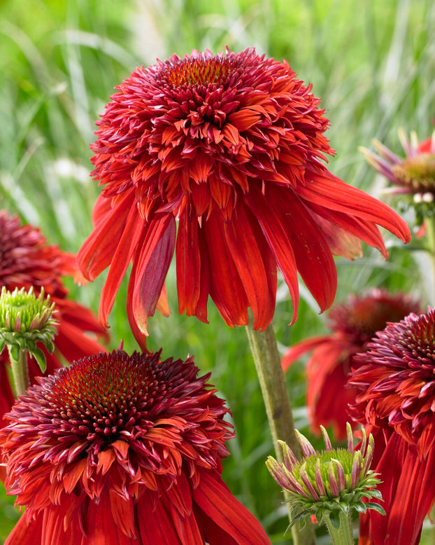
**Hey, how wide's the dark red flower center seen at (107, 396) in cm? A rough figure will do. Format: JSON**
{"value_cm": 3}

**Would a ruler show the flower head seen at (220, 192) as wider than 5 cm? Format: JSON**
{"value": true}

